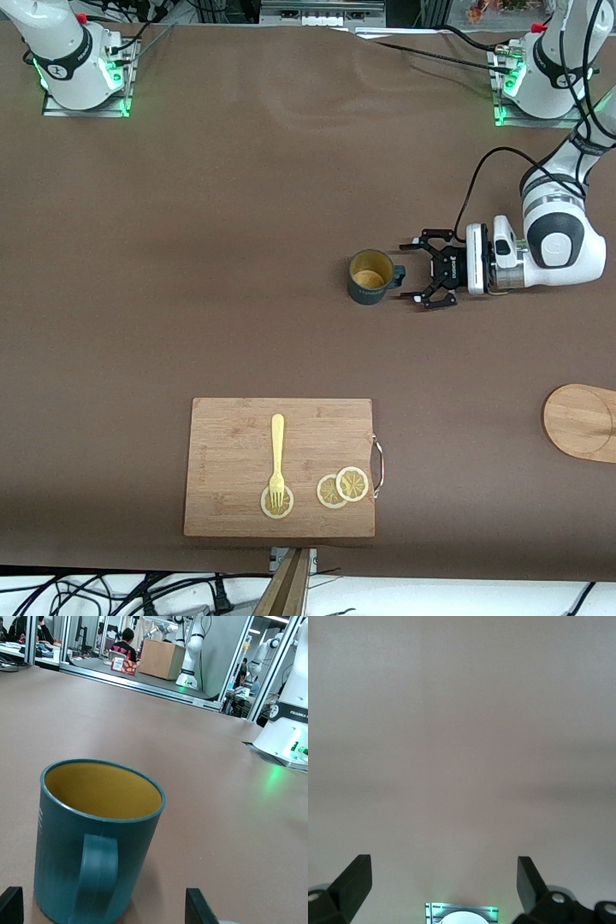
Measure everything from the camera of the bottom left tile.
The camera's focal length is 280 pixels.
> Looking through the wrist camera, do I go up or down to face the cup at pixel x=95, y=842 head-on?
up
